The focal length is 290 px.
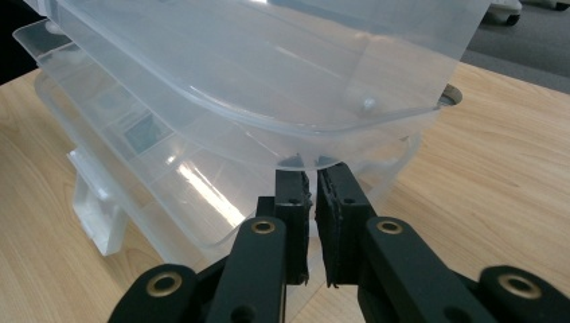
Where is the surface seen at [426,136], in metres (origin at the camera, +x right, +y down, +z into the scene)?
(0.163, -0.029, 0.332)

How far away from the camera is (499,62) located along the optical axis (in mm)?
1279

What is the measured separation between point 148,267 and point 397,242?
24.9 centimetres

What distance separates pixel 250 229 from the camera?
7.2cm

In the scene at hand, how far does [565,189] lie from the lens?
0.916 ft

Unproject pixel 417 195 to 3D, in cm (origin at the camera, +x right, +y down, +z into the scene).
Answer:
(13.1, 3.3, 28.5)

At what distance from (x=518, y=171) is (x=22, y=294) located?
475 millimetres

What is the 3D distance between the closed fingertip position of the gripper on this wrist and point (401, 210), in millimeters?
196

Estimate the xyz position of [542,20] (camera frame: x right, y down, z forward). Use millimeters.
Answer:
(1297, -709, 1457)

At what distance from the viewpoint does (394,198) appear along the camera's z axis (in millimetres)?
284

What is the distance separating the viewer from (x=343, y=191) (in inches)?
3.40

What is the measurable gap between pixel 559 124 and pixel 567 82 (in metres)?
1.211

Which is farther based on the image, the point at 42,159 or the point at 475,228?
the point at 42,159

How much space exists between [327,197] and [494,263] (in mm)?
233

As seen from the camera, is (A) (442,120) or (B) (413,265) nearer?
(B) (413,265)

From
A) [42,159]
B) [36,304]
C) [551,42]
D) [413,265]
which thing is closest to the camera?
[413,265]

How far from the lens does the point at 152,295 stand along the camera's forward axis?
0.178 ft

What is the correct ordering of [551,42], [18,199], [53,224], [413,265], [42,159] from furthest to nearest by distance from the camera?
[551,42] > [42,159] > [18,199] > [53,224] > [413,265]

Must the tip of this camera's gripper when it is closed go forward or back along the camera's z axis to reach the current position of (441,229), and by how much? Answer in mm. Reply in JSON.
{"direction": "forward", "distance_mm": 149}

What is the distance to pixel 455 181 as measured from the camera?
292 millimetres

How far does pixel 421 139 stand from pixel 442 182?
0.055 m

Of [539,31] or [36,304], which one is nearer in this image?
[36,304]

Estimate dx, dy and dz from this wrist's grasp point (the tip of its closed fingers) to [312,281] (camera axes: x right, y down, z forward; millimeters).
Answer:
(15, 90, 127)

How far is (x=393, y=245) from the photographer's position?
0.065 m

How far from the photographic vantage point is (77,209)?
0.237 m

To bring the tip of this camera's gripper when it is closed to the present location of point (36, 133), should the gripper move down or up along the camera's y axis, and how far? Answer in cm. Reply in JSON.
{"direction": "up", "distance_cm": 4.5}

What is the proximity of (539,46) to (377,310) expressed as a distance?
70.87 inches
